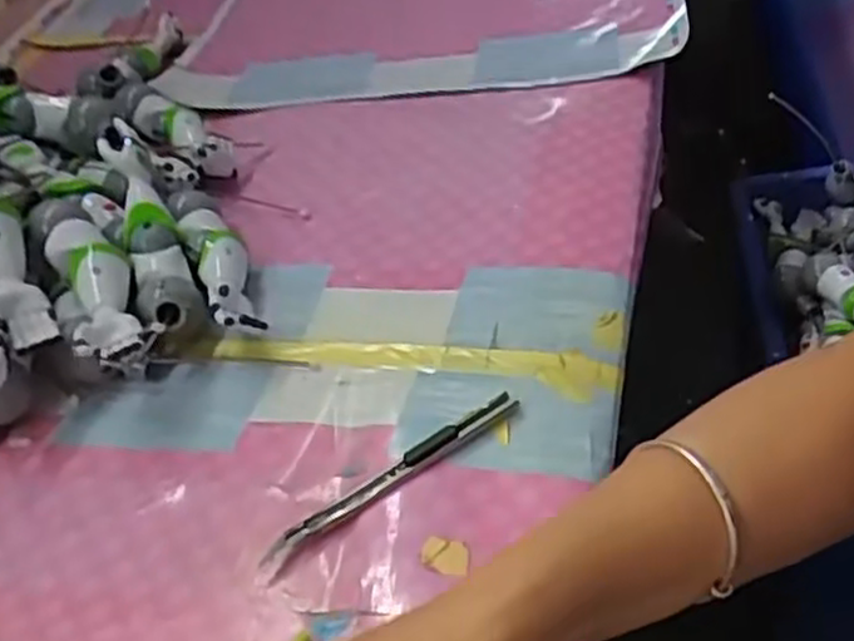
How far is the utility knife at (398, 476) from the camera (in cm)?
41.5
